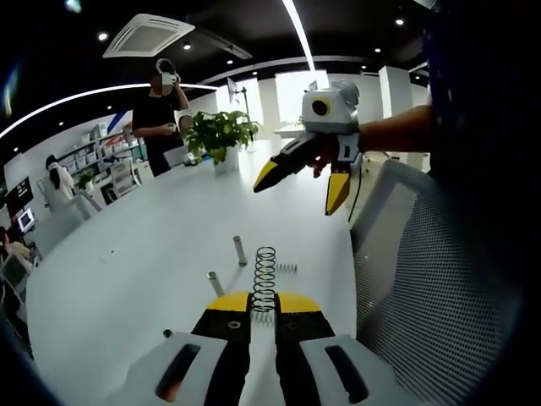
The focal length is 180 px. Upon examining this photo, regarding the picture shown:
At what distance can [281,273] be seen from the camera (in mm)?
276

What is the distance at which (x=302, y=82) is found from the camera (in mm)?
3998

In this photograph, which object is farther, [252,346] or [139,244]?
[139,244]

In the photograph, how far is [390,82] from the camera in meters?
2.607

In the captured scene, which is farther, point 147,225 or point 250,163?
point 250,163

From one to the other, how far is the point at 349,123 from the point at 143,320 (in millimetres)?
428

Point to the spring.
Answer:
(264, 275)

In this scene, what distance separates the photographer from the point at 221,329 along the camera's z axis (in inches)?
2.60

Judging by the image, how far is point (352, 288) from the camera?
0.744ft

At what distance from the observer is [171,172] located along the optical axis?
1.138 meters

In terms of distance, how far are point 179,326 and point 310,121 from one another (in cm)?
35.5

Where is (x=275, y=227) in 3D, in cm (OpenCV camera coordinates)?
(1.8, 3.7, 39.5)

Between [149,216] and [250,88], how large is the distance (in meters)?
5.476

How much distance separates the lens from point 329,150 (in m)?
0.257

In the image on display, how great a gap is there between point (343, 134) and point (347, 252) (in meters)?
0.201

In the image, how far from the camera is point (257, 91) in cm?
451.6

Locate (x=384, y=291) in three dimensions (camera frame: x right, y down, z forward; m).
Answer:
(0.159, 0.111, 0.188)

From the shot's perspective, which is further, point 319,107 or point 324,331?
point 319,107
